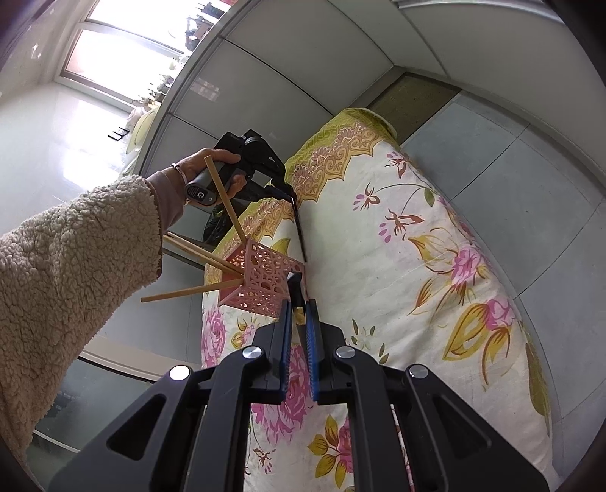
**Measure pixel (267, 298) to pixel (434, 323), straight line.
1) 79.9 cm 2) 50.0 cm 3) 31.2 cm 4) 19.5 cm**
4

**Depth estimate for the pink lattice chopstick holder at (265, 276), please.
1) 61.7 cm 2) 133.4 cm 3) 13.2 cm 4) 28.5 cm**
4

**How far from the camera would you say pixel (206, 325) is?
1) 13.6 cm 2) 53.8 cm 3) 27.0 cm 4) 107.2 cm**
2

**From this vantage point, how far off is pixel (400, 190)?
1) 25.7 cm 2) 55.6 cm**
1

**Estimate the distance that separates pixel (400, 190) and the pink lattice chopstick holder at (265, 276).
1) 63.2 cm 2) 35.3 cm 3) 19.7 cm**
3

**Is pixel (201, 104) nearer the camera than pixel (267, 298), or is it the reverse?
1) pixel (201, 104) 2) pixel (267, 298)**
2

